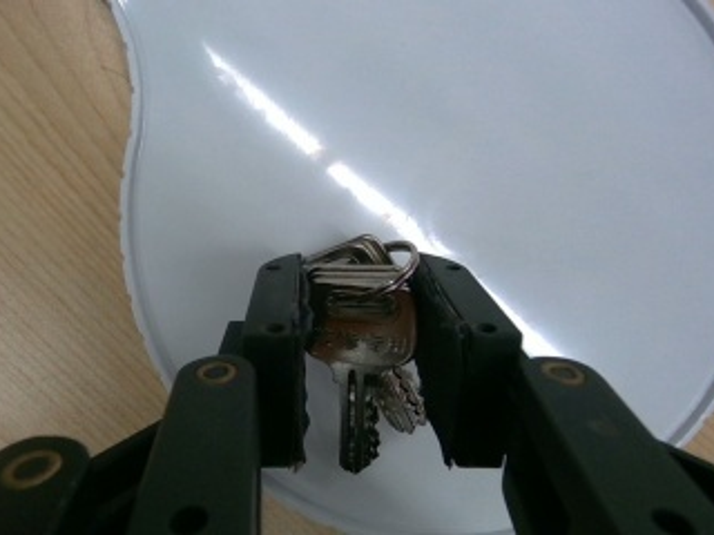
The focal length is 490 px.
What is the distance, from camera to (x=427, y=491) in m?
0.127

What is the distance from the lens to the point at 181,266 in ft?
0.388

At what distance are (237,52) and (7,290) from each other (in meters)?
0.088

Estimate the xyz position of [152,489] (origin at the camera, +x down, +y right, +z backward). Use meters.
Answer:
(0.023, -0.021, -0.049)

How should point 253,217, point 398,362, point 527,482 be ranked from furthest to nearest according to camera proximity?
point 253,217 > point 398,362 > point 527,482

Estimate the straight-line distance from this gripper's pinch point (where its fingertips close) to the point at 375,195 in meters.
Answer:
0.029

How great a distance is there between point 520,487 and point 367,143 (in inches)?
3.39

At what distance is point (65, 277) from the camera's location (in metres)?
0.124

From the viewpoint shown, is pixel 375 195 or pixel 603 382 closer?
pixel 603 382

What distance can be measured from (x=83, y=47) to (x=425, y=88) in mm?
91

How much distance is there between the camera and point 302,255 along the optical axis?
0.389 feet

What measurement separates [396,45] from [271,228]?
5.7cm

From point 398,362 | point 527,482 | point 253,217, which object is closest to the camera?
point 527,482

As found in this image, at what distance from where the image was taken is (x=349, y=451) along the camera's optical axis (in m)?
0.097

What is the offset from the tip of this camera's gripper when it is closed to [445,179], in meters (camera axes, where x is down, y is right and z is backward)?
(-0.029, 0.023, -0.016)

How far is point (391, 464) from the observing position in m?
0.126

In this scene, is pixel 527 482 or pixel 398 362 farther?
pixel 398 362

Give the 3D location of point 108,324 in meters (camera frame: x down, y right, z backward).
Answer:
(0.015, -0.068, -0.127)

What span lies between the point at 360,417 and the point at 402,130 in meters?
0.073

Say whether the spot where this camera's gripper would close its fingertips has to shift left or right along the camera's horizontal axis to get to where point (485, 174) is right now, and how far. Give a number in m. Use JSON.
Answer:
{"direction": "right", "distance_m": 0.034}

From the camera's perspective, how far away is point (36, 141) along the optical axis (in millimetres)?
122

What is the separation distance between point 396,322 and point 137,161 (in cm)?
7.4

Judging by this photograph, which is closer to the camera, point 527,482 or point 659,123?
point 527,482

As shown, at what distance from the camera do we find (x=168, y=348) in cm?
11.8

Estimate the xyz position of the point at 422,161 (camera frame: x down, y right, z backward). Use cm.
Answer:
(-2.8, 1.7, -12.8)

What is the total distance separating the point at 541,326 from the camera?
0.133m

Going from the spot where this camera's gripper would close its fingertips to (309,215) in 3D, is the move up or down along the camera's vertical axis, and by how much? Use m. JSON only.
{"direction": "up", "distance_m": 0.020}
